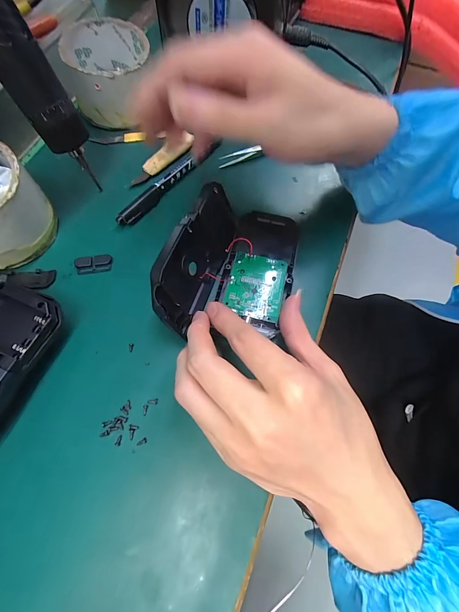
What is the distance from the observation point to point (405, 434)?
343 mm

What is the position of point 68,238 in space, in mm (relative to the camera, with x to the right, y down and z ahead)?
(-141, -59, 260)

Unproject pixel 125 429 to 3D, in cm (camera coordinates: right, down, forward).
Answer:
(-7.1, 8.4, 20.3)

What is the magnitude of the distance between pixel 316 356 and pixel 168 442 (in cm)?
11.5

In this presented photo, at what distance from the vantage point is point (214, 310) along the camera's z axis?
0.211 metres

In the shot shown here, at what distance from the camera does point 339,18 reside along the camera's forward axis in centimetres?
38.6

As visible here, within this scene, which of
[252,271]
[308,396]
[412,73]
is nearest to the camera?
[308,396]

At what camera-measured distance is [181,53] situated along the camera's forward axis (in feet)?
0.576

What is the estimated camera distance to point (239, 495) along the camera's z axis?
0.194m

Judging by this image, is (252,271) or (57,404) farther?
(252,271)

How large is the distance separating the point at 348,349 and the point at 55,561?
0.342m

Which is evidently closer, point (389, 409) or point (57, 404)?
point (57, 404)

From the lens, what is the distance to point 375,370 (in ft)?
1.216

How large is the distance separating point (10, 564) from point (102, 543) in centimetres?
5.2

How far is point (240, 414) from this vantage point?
0.158m

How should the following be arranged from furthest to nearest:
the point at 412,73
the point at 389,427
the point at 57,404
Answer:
the point at 412,73, the point at 389,427, the point at 57,404

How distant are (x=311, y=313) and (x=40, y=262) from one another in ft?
0.749

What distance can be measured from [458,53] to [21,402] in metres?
0.627

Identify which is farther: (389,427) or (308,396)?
(389,427)

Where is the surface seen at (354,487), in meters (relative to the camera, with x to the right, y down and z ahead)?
(0.069, 0.100, 0.165)

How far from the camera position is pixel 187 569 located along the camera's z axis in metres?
0.175

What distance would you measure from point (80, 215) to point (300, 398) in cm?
24.8

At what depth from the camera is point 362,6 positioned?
1.215 feet
